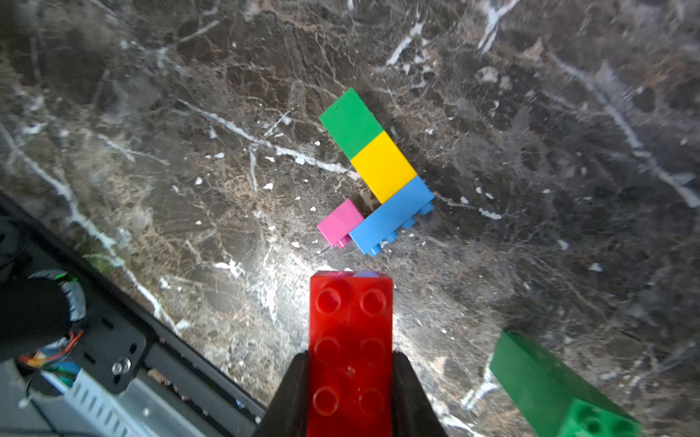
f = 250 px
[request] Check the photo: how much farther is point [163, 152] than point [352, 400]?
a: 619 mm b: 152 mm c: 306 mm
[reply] b
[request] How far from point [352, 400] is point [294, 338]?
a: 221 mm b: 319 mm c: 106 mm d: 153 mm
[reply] d
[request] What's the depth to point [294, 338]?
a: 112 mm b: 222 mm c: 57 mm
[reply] b
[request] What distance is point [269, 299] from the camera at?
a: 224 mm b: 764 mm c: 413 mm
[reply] a
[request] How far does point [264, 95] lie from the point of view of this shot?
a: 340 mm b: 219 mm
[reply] b
